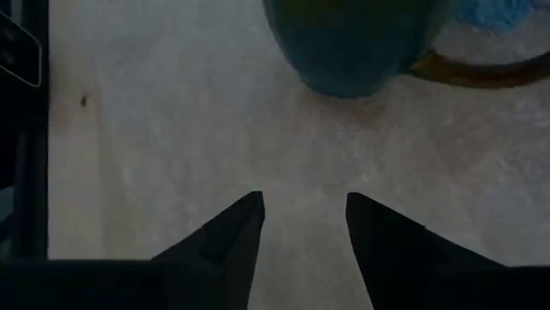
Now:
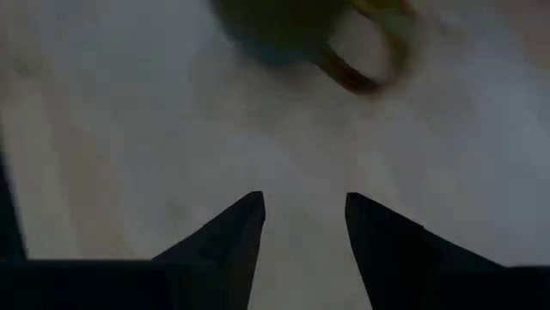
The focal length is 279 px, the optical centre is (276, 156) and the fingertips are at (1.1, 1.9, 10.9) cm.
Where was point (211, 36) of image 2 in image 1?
[275, 70]
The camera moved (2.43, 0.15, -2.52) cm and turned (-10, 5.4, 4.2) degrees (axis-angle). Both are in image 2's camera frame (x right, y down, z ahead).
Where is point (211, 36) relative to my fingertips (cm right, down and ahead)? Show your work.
In image 1: (275, 70)
Lens distortion: small
With the camera's turn undone = (275, 70) rotated by (10, -5.4, -4.2) degrees = (239, 14)
Parallax in x = 239 − 211 = 28 px
Pixels from centre = 239 − 276 = -37 px
Depth = (focal length × move right − pixels from centre × move ahead) / parallax = (279 × 2.43 − (-37) × (-2.52)) / 28 = (677.97 − 93.24) / 28 = 584.73 / 28 = 20.9 cm
Right of the camera = (x − centre x) × depth / focal length = (211 − 276) × 20.9 / 279 = -4.9 cm
Down from the camera = (y − centre y) × depth / focal length = (36 − 156) × 20.9 / 279 = -9.0 cm
From the fingertips = (right, down, depth) − fingertips = (-4.9, -9.0, 20.9) − (1.1, 1.9, 10.9) = (-6.0, -10.9, 10.0) cm
Between the fingers? no
